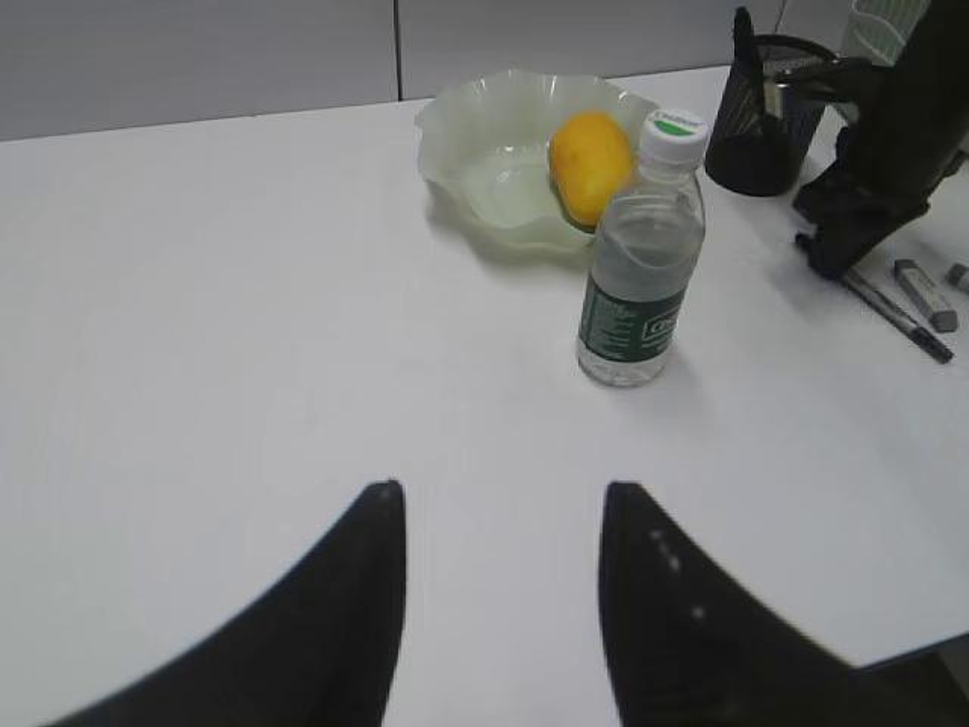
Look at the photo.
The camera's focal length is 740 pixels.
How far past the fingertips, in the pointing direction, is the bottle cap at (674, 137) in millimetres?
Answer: 266 mm
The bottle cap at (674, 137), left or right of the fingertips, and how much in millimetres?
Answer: 85 mm right
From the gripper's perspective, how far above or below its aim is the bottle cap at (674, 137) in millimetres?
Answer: 37 mm up
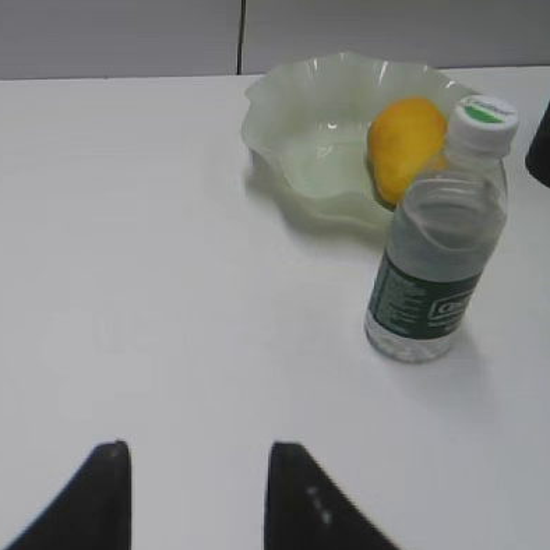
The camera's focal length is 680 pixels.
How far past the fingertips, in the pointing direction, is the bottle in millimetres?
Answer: 261 mm
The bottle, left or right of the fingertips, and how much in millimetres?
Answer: 138 mm right
